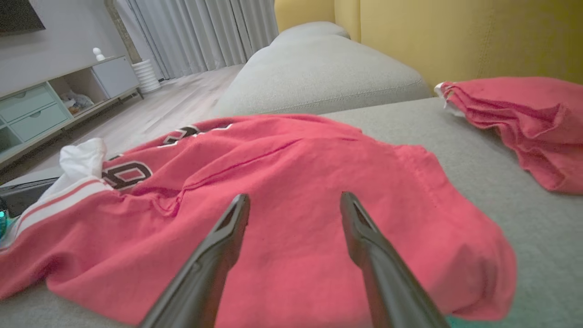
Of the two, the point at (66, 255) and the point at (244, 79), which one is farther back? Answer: The point at (244, 79)
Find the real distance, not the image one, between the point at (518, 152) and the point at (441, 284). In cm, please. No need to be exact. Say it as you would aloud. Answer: Fifteen centimetres
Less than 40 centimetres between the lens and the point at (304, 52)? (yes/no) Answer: No
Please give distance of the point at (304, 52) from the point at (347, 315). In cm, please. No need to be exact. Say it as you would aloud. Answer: Eighty-nine centimetres
